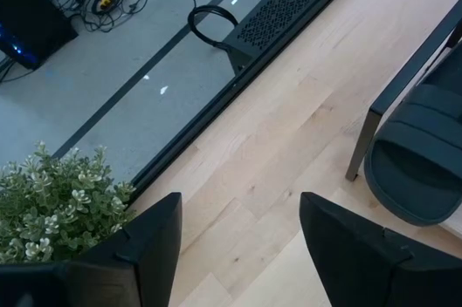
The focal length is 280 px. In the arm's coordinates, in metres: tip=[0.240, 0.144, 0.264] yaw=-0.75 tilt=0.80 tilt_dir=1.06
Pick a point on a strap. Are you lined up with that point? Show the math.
Strap: pixel (396, 133)
Where the gripper would land if lowered straight down: (277, 256)
Offset right in the picture ~ 0.133 m
Offset up in the picture ~ 0.109 m
Picture right, in the arm's axes = (cos(yaw), sin(yaw)) = (cos(-0.75), sin(-0.75)) = (0.732, -0.682)
Picture up, in the arm's axes = (-sin(yaw), cos(yaw)) = (0.682, 0.732)
Move = offset right * picture right + offset up * picture up = 0.133 * (0.732, -0.682) + 0.109 * (0.682, 0.732) = (0.172, -0.011) m
Goal = tip + move = (0.240, 0.144) + (0.172, -0.011) = (0.412, 0.133) m
Length of the move = sqrt(0.172**2 + (-0.011)**2) = 0.172 m
Lined up (within 0.02 m)? 0.172 >= 0.02, so no
